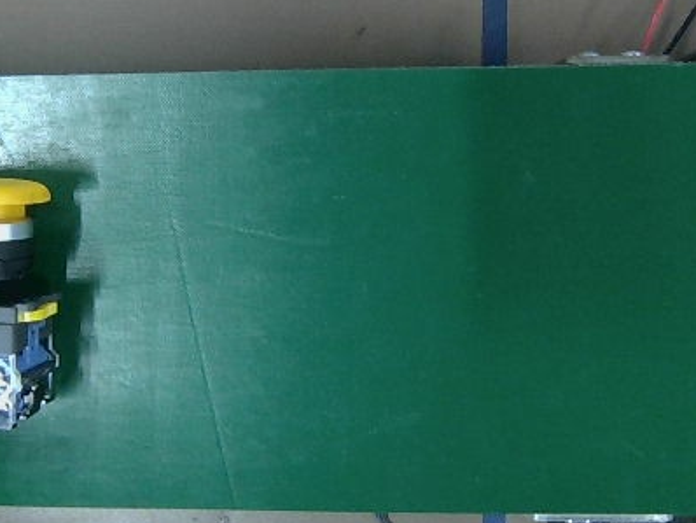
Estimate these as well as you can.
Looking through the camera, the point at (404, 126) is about 27.1 cm away.
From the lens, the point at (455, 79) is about 26.9 cm away.
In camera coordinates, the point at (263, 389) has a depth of 27.9 cm.
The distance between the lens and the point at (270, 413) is 27.9 cm.
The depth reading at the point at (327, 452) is 27.8 cm.
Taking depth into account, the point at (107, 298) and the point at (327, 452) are 9.2 cm apart.
